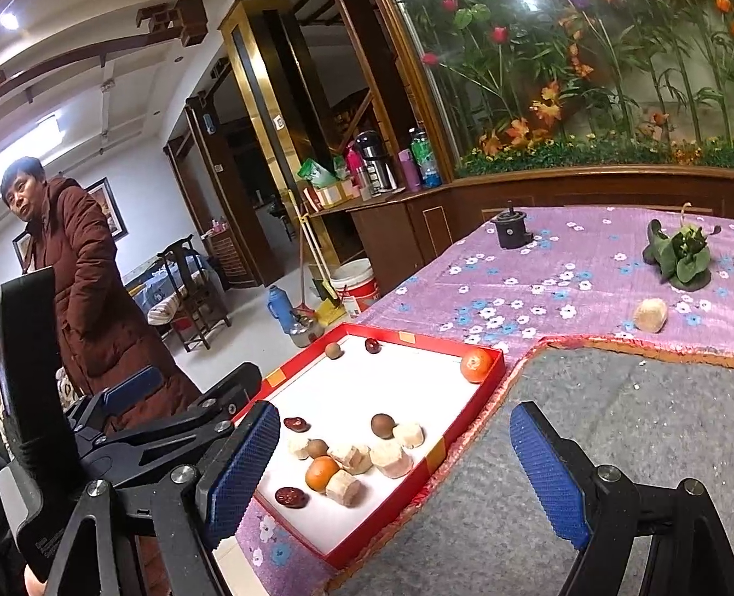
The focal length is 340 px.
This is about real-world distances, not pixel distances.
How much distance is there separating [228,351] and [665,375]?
9.538 feet

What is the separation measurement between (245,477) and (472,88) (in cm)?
167.0

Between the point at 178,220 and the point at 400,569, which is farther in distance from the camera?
the point at 178,220

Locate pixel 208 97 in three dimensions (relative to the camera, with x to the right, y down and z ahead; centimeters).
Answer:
(-188.3, -233.5, 308.9)

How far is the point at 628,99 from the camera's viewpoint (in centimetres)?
84.4

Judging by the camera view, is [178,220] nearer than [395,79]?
No

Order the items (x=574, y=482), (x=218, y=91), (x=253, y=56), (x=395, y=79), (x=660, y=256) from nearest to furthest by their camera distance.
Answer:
1. (x=574, y=482)
2. (x=660, y=256)
3. (x=395, y=79)
4. (x=253, y=56)
5. (x=218, y=91)

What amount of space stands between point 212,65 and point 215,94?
0.65m

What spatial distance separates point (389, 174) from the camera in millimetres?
1907

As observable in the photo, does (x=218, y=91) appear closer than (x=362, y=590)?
No

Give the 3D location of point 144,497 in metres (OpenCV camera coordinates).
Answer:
(-0.063, 0.053, 0.066)

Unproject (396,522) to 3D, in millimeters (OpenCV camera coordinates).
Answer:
(19, 171, 215)

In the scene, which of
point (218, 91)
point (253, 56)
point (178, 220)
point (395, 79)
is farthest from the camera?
point (178, 220)

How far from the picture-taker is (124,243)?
397.1 cm

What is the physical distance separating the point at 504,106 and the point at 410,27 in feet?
2.11

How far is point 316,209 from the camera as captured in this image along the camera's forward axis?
220.6cm

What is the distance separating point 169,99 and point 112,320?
13.776ft

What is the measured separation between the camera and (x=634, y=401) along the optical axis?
21.7 centimetres

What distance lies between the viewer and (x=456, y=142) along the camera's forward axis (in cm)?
151.6

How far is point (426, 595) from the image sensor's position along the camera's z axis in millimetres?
155

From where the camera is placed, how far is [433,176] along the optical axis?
5.258 ft

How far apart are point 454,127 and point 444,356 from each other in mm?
1466

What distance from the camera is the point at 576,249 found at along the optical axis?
513mm
